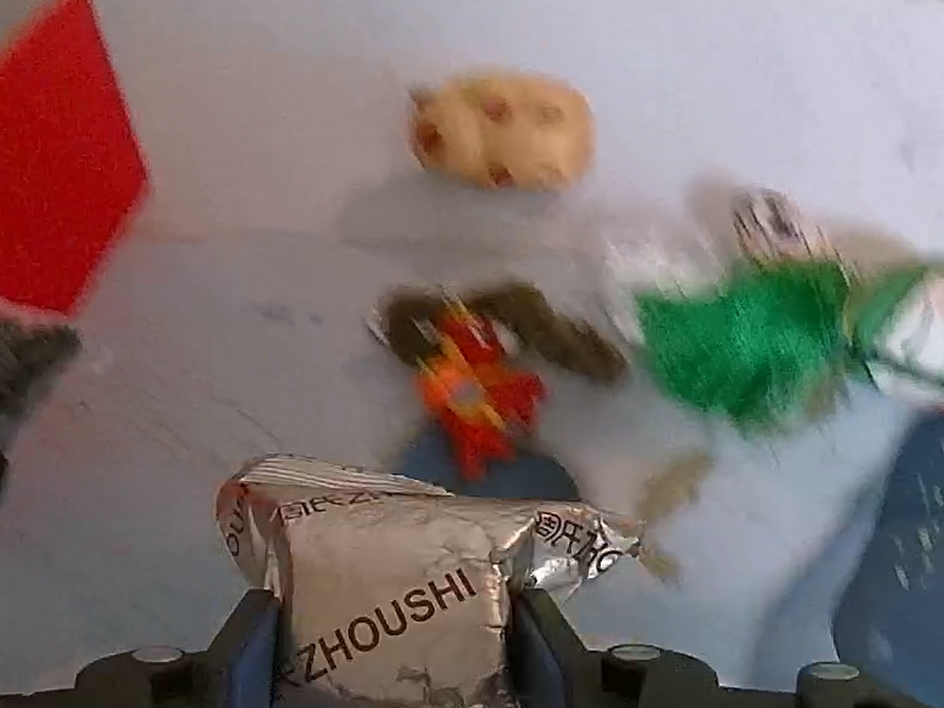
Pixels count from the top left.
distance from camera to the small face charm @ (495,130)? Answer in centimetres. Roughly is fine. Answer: ~34cm
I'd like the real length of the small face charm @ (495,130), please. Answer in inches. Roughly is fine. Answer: ~3in
